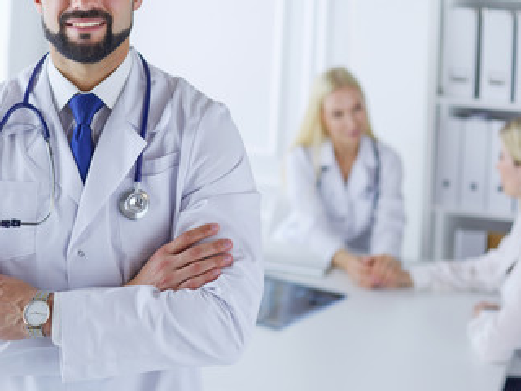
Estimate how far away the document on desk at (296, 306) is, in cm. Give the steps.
Opposite edges: (264, 278), (344, 298)
Real size ≈ 20.2 cm
Size in the image = √((344 - 264)² + (298 - 278)²) = 82 px
Focal length ≈ 990 px
Distance from the camera = focal length × real size / size in the image = 990 × 20.2 / 82 = 243.9 cm
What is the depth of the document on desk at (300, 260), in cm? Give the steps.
Opposite edges: (263, 255), (330, 264)
Real size ≈ 18.2 cm
Size in the image = √((330 - 263)² + (264 - 255)²) = 68 px
Distance from the camera = focal length × real size / size in the image = 990 × 18.2 / 68 = 265.0 cm
